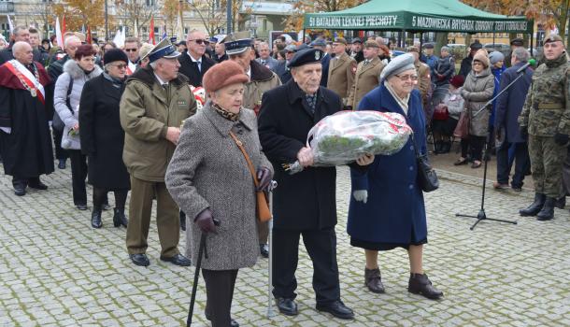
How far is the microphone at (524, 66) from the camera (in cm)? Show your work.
Edges: (517, 73), (533, 58)
True size across the line of sight ≈ 25.2 cm
Apparent size = sqrt((533 - 517)^2 + (73 - 58)^2) = 22 px
Focal length ≈ 670 px
Distance from the camera = focal length * true size / apparent size = 670 * 25.2 / 22 = 767.5 cm
